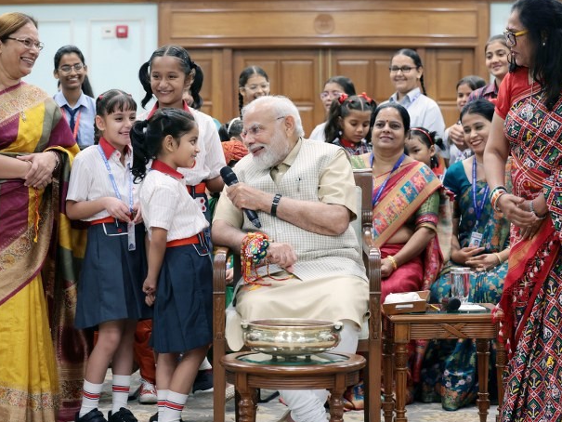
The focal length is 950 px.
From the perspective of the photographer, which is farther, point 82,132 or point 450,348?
point 82,132

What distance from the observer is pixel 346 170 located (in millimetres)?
3682

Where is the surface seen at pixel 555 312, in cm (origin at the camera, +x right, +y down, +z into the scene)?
(99, 37, 342)

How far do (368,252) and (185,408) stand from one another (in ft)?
4.15

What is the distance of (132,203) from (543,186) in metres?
1.61

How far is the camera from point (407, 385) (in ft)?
14.4

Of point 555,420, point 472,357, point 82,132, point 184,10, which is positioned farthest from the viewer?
point 184,10

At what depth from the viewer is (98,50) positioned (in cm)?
944

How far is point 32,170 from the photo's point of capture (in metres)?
3.71

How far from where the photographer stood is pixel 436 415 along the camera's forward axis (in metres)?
4.13

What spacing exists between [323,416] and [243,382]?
419 millimetres

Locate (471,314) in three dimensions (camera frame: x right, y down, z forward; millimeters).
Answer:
(749, 408, 3721)

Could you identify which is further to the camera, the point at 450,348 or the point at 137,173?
the point at 450,348

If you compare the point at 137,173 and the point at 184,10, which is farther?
the point at 184,10

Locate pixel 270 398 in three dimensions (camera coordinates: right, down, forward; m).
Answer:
(-0.05, 0.88, 4.48)

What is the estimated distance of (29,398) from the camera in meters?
3.71

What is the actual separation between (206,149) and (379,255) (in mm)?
1077

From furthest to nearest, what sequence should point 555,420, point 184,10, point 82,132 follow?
1. point 184,10
2. point 82,132
3. point 555,420

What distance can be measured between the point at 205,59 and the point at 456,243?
5.43 meters

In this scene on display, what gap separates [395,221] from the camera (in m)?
4.40

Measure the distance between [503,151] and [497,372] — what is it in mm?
931

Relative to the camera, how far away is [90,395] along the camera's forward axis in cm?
374

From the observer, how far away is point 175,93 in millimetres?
4092
